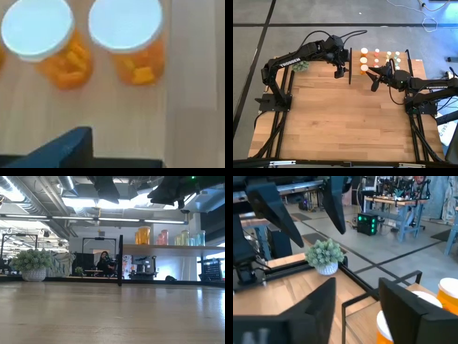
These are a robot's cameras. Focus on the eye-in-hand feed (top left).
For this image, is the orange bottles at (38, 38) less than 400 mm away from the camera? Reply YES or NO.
YES

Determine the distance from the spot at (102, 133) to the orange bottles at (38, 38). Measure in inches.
It's about 3.3 in.

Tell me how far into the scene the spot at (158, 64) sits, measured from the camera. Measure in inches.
It's roughly 10.6 in from the lens.

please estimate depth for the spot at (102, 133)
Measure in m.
About 0.274 m.

